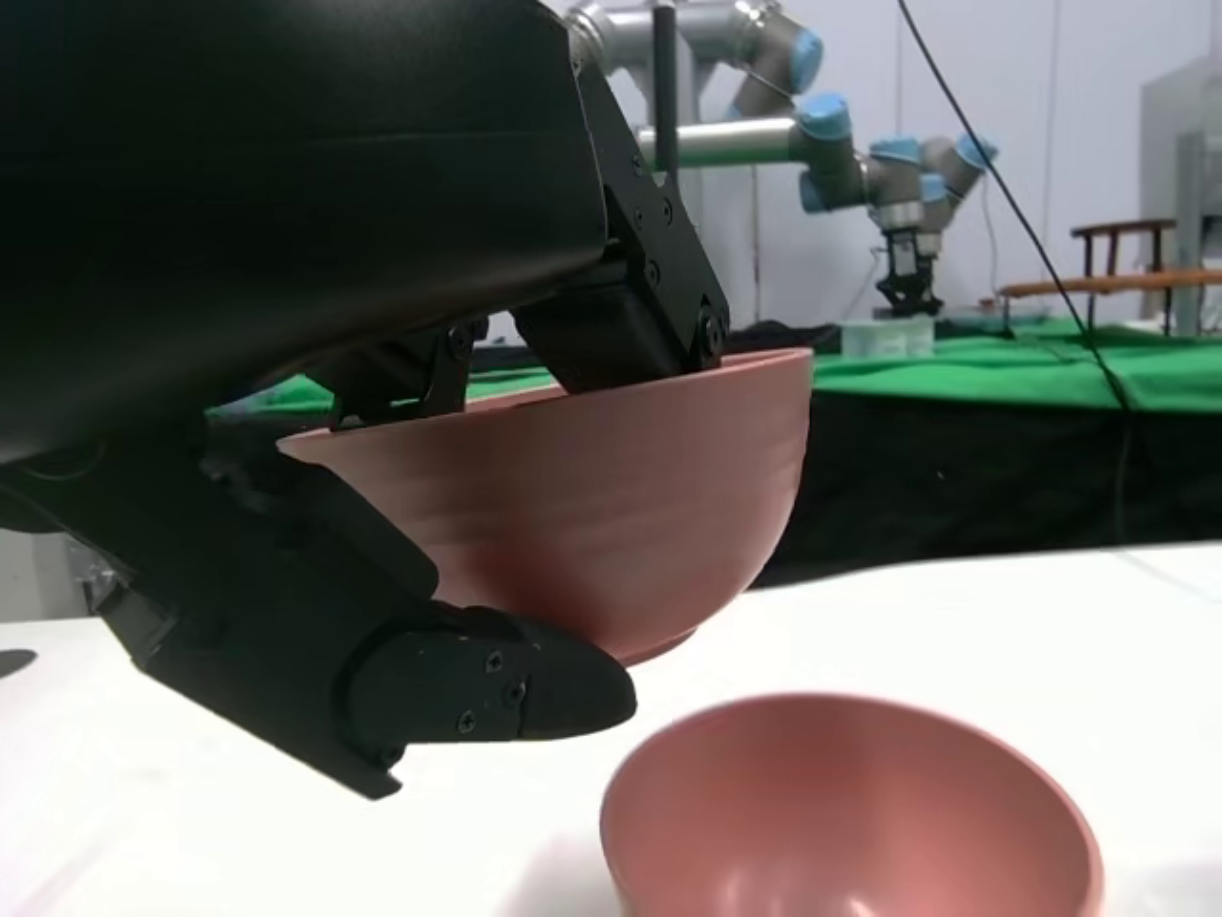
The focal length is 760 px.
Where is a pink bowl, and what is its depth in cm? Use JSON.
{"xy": [795, 803], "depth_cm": 24.0}
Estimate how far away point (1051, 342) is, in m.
1.048
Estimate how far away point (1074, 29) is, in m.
2.048
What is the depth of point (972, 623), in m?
0.435
